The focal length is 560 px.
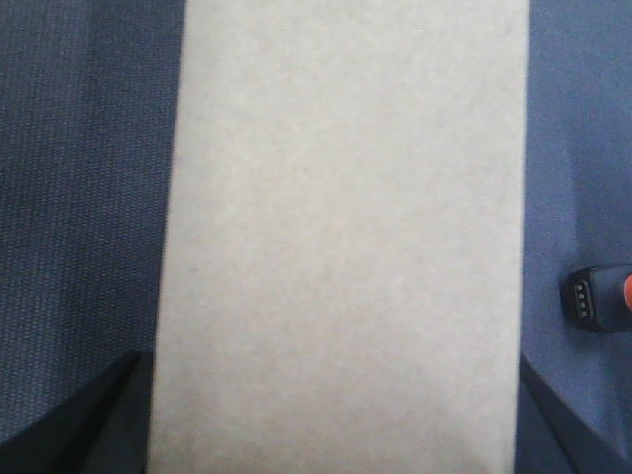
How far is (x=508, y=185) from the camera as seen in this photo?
0.250 feet

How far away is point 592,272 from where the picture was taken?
30.3 centimetres

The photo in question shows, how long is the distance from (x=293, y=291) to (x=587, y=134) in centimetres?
35.2

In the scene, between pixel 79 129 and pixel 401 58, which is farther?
pixel 79 129

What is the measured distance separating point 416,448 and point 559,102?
33.5cm

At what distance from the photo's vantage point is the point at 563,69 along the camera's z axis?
14.30 inches

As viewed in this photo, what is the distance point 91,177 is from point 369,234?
0.138m

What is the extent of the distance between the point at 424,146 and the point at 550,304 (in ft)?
0.854

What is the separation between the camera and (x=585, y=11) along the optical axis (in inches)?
15.57

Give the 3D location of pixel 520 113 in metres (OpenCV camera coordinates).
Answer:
(0.028, -0.017, 0.077)

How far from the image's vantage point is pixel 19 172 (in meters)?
0.172

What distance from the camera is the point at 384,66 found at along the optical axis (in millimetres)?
76

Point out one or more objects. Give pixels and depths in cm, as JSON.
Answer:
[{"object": "box", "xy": [343, 239], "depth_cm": 7.4}]

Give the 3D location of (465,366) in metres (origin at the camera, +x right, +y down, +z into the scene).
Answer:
(0.019, 0.017, 0.073)

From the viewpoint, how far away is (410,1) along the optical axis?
0.076 metres

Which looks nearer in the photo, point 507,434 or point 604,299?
point 507,434

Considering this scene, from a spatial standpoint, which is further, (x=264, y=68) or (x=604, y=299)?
(x=604, y=299)

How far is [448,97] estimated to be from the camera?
7.6cm
